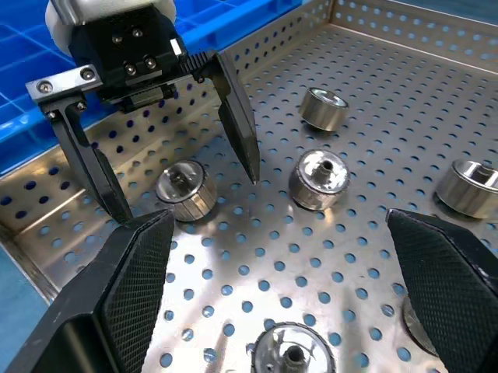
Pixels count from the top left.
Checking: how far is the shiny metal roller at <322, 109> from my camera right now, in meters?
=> about 0.238 meters
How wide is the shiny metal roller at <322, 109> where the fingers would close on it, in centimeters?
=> about 3.6 centimeters
